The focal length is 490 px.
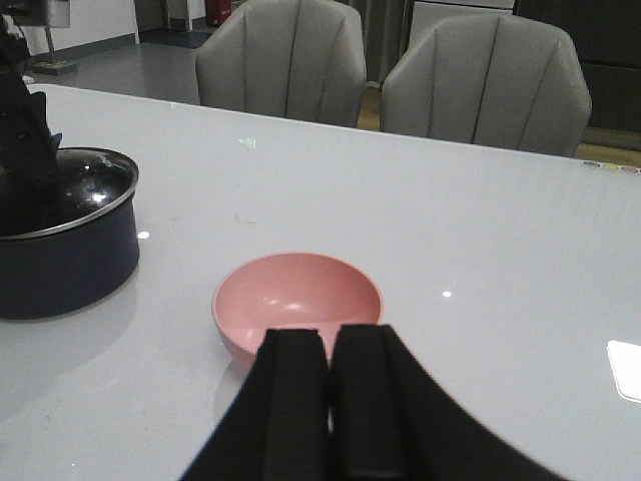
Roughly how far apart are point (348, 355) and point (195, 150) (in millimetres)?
741

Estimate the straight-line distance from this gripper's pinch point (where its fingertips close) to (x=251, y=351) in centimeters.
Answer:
23.5

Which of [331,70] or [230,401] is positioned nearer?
[230,401]

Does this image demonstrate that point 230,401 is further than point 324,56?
No

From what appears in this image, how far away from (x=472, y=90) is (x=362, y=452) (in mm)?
1292

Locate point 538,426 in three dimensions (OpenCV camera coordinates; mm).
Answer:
(165, 147, 371)

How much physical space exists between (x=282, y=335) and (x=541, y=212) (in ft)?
2.110

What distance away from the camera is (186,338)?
0.430 m

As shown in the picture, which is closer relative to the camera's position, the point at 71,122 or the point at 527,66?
the point at 71,122

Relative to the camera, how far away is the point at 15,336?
1.385 feet

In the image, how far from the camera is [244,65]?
1390 mm

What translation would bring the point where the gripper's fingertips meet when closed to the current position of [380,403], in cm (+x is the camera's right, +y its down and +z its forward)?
(0.8, -0.3, -3.3)

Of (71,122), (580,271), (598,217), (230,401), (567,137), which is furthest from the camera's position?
(567,137)

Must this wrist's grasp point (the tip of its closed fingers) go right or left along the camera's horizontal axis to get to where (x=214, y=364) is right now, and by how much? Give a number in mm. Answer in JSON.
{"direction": "left", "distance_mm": 87}

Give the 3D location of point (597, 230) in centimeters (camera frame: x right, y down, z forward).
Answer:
(35.6, 0.2, 63.3)

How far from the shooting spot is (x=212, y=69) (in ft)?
4.421

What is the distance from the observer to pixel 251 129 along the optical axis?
0.890 meters

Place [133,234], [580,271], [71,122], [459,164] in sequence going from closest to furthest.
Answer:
[133,234] < [580,271] < [459,164] < [71,122]

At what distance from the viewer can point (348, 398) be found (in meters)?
0.084

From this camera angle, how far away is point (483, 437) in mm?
74

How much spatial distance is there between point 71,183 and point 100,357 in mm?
164

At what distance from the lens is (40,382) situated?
382mm

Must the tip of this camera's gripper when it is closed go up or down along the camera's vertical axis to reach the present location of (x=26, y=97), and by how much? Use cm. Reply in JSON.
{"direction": "up", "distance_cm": 13.2}

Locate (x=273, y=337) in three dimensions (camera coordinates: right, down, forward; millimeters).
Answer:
(-9, 23, 107)

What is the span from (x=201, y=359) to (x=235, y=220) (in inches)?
9.12

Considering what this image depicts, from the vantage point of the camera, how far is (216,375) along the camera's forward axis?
39.6 cm

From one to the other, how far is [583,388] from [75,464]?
0.385 m
